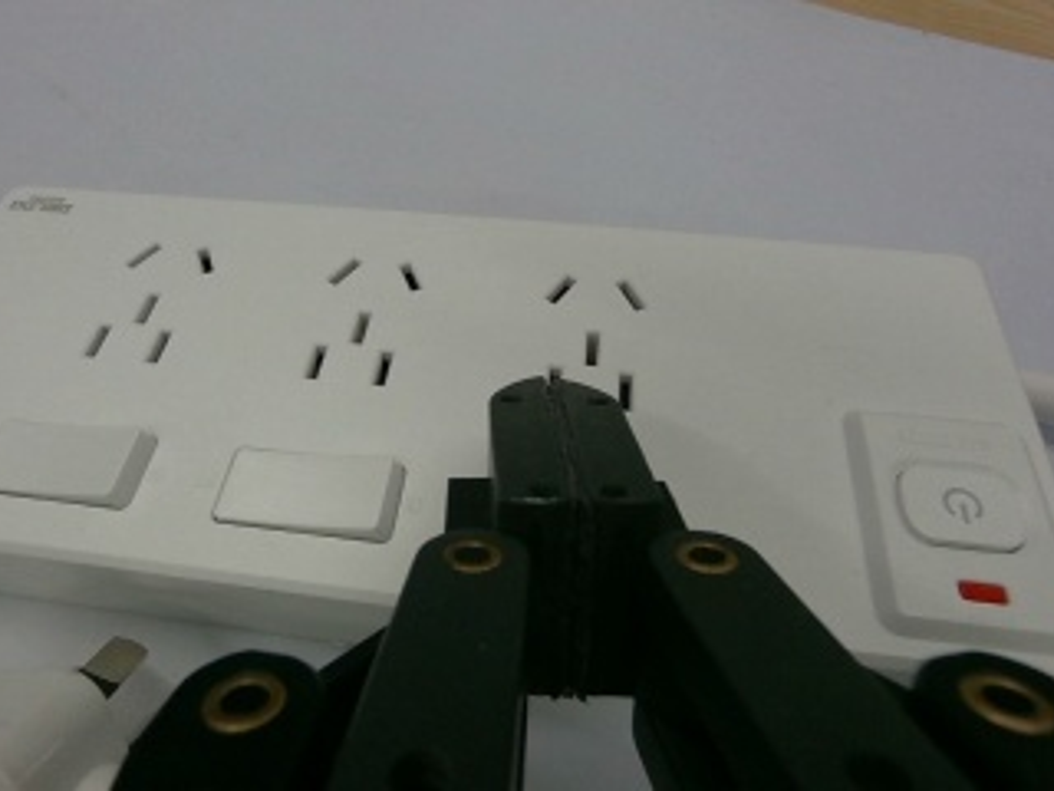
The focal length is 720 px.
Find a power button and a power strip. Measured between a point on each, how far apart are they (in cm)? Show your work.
Power button: pixel (960, 502), depth ≈ 11.1 cm
Power strip: pixel (159, 426), depth ≈ 12.5 cm
Difference in the image plane ≈ 13.1 cm
Depth difference = 12.5 − 11.1 = 1.4 cm
Distance = √(difference in the image plane² + depth difference²) = √(13.1² + 1.4²) = 13.2 cm
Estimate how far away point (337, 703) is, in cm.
6.1
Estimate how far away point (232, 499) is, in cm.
11.6
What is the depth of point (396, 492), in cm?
11.6
